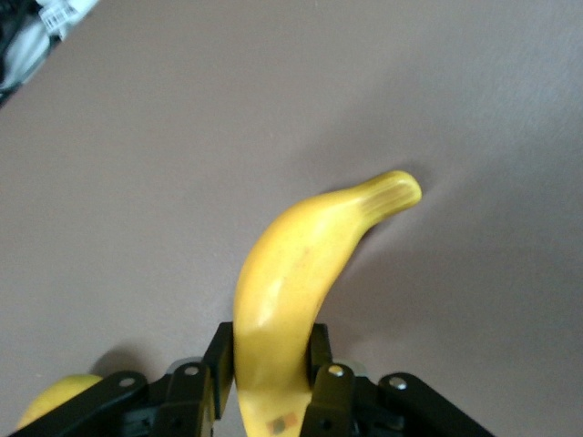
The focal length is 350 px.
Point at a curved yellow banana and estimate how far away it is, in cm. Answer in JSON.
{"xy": [292, 266], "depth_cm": 13.8}
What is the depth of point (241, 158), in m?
0.184
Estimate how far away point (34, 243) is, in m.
0.213
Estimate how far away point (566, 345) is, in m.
0.150
